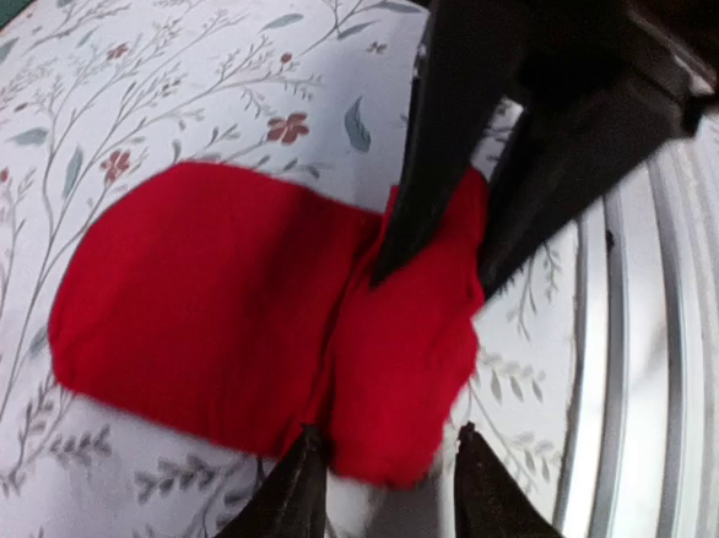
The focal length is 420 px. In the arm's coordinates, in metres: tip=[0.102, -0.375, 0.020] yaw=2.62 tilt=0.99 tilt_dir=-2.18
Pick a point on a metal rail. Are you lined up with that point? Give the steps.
Metal rail: at (650, 379)
Where the gripper would land if lowered straight down: (390, 449)
Error right in the picture ≈ 0.096 m
Error up in the picture ≈ 0.016 m
Picture right, in the arm's axes = (cos(yaw), sin(yaw)) = (cos(2.62), sin(2.62)) = (-0.867, 0.498)
Picture up, in the arm's axes = (-sin(yaw), cos(yaw)) = (-0.498, -0.867)
Move = error right × picture right + error up × picture up = 0.096 × (-0.867, 0.498) + 0.016 × (-0.498, -0.867) = (-0.091, 0.034) m
Goal = tip + move = (0.102, -0.375) + (-0.091, 0.034) = (0.011, -0.341) m
Distance to move = √((-0.091)² + 0.034²) = 0.097 m
Lined up (within 0.02 m)? 0.097 ≥ 0.02, so no
